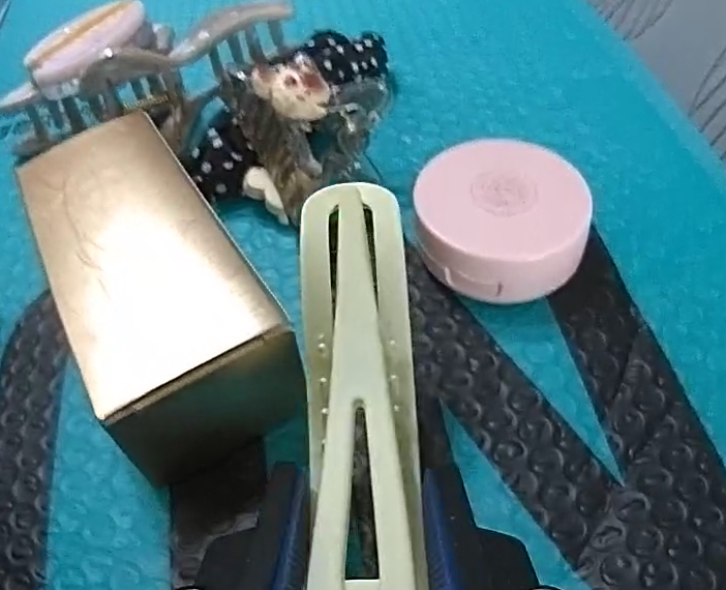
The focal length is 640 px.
How far away does the spot at x=451, y=130 sit from the point where this was shot (meters)? Use a full sentence.
The z-distance from the camera to the spot at x=451, y=130 is 0.223 m.
How far away does the spot at x=16, y=236 sit from the point where this was shot (meters)? Use a full sentence.
The z-distance from the camera to the spot at x=16, y=236 is 0.205 m.
How far away does the spot at x=340, y=370 sit from the point where this was shot (meters)? Use a full sentence.
The z-distance from the camera to the spot at x=340, y=370 is 0.122 m.
How far away does the spot at x=343, y=165 sit from the point where this was shot (meters)? Use a full sentence.
The z-distance from the camera to the spot at x=343, y=165 is 0.186 m.
How far away does the spot at x=182, y=568 sit from the point where this was shot (meters)? Use a full sentence.
The z-distance from the camera to the spot at x=182, y=568 is 0.130 m.
How far away does the spot at x=87, y=239 sit from the point where this was shot (meters)? Use a full sentence.
The z-distance from the camera to the spot at x=87, y=239 is 0.147 m.
Camera-to-spot at x=578, y=353 range (meters)? Use a full sentence.
The spot at x=578, y=353 appears at a camera distance of 0.159 m.
If you measured straight from the spot at x=182, y=568 to the spot at x=87, y=239 with a ruler, what would you get (meters)? Use a full sentence.
The straight-line distance between the spot at x=182, y=568 and the spot at x=87, y=239 is 0.082 m.
